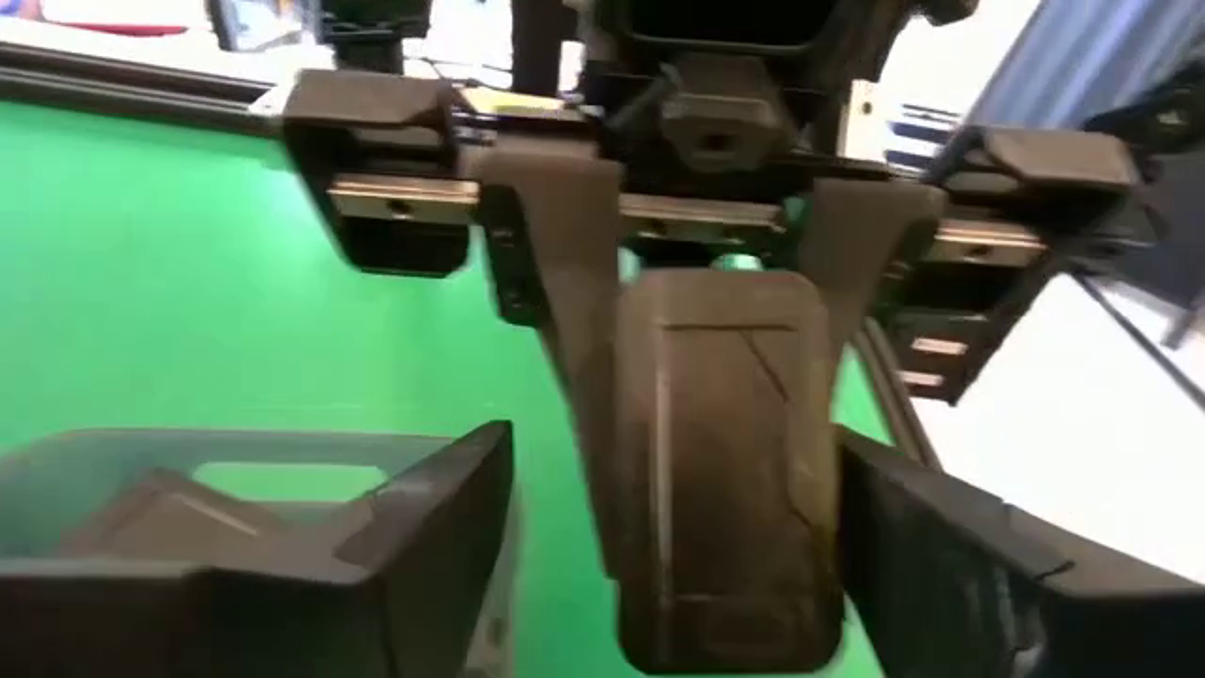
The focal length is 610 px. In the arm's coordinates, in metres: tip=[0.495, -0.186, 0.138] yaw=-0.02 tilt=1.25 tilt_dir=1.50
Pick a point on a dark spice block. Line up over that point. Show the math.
Dark spice block: at (725, 469)
Spot straight below the gripper: (664, 452)
Offset right in the image ≈ 0.004 m
Offset up in the image ≈ -0.017 m
Image right, in the arm's axes = (cos(yaw), sin(yaw)) = (cos(-0.02), sin(-0.02)) = (1.000, -0.020)
Image up, in the arm's axes = (-sin(yaw), cos(yaw)) = (0.020, 1.000)
Move = offset right × image right + offset up × image up = 0.004 × (1.000, -0.020) + (-0.017) × (0.020, 1.000) = (0.004, -0.017) m
Target = tip + move = (0.495, -0.186) + (0.004, -0.017) = (0.499, -0.203) m
Distance to move = √(0.004² + (-0.017)²) = 0.017 m
Lined up before the move (within 0.02 m)? 0.017 < 0.02, so yes
